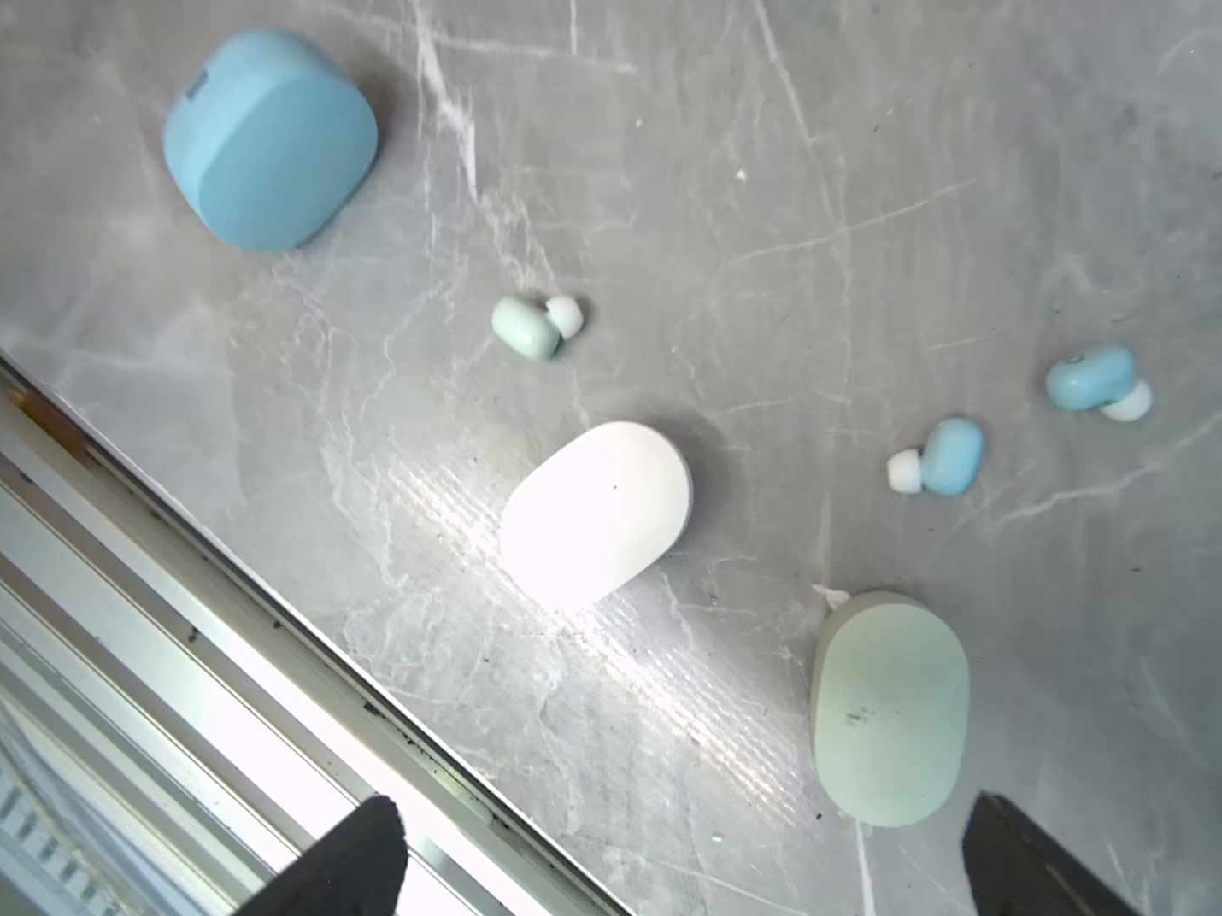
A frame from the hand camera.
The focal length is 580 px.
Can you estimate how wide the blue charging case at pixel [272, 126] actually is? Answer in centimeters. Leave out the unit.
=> 6
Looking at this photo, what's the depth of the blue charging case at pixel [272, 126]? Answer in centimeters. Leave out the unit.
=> 16
